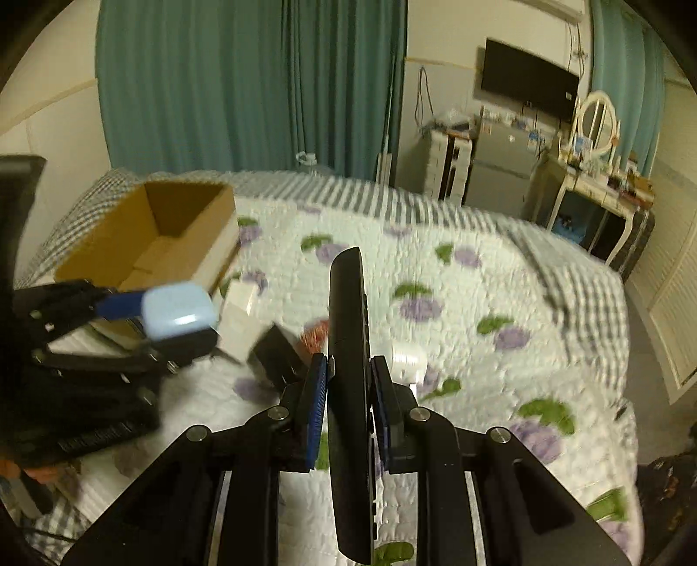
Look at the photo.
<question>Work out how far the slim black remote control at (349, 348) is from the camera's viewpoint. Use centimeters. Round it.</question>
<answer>11</answer>
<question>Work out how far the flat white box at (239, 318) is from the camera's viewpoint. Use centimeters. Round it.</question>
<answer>27</answer>
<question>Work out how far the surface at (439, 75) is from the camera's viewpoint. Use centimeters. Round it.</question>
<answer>135</answer>
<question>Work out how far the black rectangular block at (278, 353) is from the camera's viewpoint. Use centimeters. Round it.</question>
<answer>24</answer>
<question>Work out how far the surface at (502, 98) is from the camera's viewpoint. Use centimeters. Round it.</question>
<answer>128</answer>
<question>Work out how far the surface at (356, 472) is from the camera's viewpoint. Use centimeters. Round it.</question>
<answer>8</answer>
